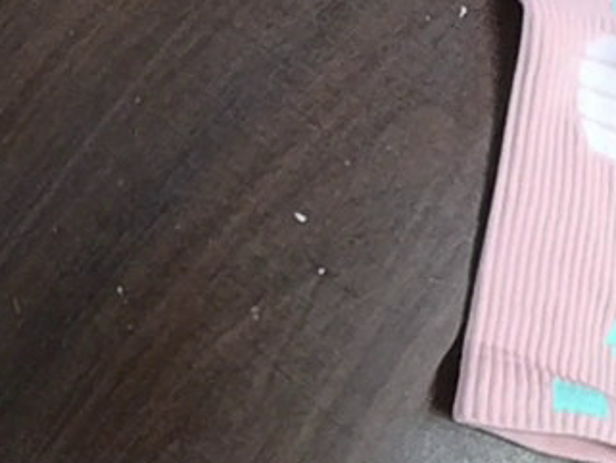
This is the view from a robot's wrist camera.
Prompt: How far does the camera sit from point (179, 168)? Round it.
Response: Approximately 0.24 m.

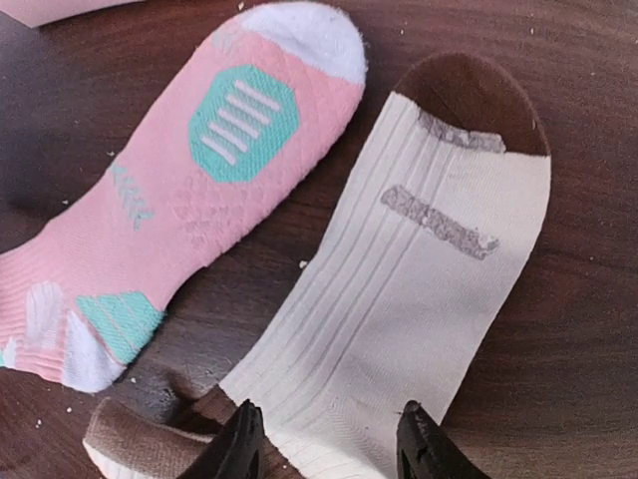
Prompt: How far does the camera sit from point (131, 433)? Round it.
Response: Approximately 0.11 m.

